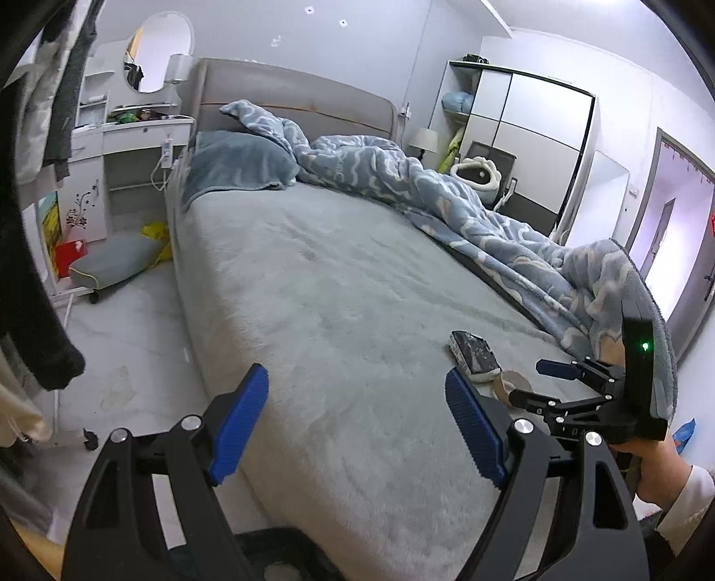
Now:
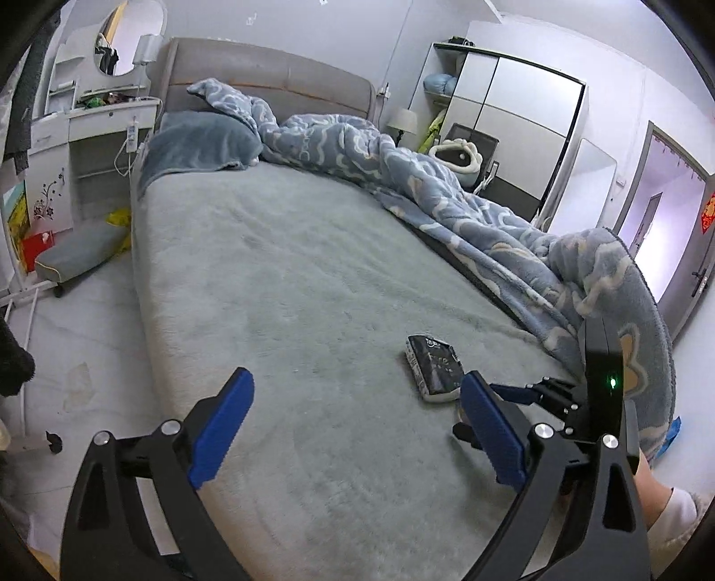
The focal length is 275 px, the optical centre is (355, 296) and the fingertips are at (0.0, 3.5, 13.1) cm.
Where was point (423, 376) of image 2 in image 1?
[465, 361]
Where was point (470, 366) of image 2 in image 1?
[500, 357]
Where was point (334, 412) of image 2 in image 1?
[398, 389]
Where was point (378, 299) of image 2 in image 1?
[422, 303]
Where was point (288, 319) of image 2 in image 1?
[355, 318]
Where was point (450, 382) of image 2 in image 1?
[486, 366]
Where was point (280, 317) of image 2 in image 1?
[348, 316]
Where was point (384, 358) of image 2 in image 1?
[433, 349]
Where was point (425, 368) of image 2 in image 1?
[466, 355]
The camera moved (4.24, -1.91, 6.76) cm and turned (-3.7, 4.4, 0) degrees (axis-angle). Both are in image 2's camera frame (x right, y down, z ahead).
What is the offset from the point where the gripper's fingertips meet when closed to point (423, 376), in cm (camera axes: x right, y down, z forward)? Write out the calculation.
Same point in image 1: (465, 361)
Lens distortion: small
With the camera's turn undone = (465, 361) rotated by (3.7, -4.4, 0) degrees = (440, 341)
Disparity in y = 341 - 376 = -35 px
Pixels from centre = 341 - 296 = 45 px
Depth = (focal length * move down - pixels from centre * move ahead) / disparity = (275 * (-1.91) - 45 * 6.76) / (-35) = (-525.25 - 304.2) / (-35) = -829.45 / (-35) = 23.7 cm
Right of the camera ≈ 6.2 cm
Down from the camera ≈ 7.3 cm
Offset = (right, down, depth) - fingertips = (6.2, 7.3, 23.7) - (0.0, 3.5, 13.1) = (6.2, 3.8, 10.6) cm
Between the fingers? no
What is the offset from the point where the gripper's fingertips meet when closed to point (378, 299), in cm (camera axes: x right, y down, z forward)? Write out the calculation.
Same point in image 1: (422, 303)
Lens distortion: too large to triangulate
Depth ≈ 36.1 cm
Right of the camera = (x - centre x) * depth / focal length = (378 - 355) * 36.1 / 275 = 3.0 cm
Down from the camera = (y - centre y) * depth / focal length = (299 - 296) * 36.1 / 275 = 0.4 cm
Offset = (right, down, depth) - fingertips = (3.0, 0.4, 36.1) - (0.0, 3.5, 13.1) = (3.0, -3.1, 23.0) cm
Between the fingers? no
